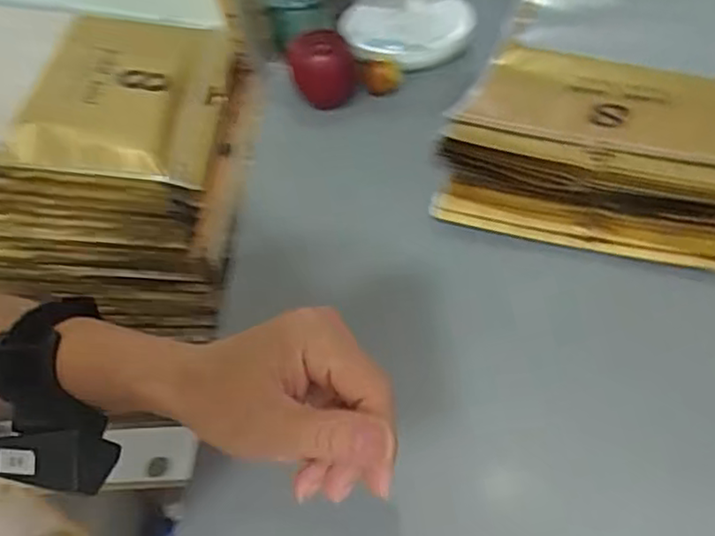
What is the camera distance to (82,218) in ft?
1.962

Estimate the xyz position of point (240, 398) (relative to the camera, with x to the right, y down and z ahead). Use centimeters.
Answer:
(-5.4, 6.2, 31.5)

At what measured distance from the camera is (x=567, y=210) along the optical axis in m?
0.468

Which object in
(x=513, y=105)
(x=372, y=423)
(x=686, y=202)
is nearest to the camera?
(x=372, y=423)

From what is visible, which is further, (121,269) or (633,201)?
(121,269)

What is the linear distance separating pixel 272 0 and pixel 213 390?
1.390 ft

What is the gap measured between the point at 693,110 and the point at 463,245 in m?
0.231

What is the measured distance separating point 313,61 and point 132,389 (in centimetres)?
37.1

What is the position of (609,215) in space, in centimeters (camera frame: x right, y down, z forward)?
(18.4, -3.8, 45.9)

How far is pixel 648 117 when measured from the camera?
0.513m

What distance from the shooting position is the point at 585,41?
641 millimetres

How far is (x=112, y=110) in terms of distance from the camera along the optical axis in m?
0.618

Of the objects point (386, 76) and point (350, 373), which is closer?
point (350, 373)

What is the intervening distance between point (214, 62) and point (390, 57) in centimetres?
18.4

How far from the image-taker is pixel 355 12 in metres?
0.689

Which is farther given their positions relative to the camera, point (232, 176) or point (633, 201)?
point (232, 176)

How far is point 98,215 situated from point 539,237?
1.239ft

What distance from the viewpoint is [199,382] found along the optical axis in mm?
324

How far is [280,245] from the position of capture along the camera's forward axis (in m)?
0.526

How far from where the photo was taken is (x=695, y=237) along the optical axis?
434 mm

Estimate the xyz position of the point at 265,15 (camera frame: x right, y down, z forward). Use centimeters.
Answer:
(-8.5, -23.9, 63.3)

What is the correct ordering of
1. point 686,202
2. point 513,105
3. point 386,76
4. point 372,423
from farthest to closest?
1. point 386,76
2. point 513,105
3. point 686,202
4. point 372,423

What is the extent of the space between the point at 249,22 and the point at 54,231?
269mm
